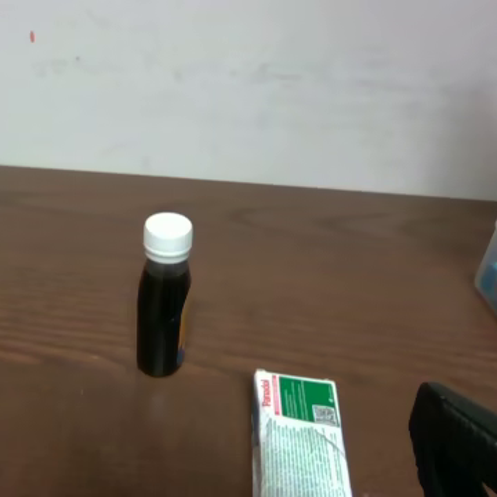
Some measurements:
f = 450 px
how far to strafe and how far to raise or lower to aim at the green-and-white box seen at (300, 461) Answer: 2.3 in to the right and 5.1 in down
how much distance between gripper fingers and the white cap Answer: 7.2 in
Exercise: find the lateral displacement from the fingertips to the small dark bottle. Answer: 0.6 in to the left
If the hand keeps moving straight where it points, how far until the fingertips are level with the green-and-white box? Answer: 3.5 in
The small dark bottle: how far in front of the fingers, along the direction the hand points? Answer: 6.7 in
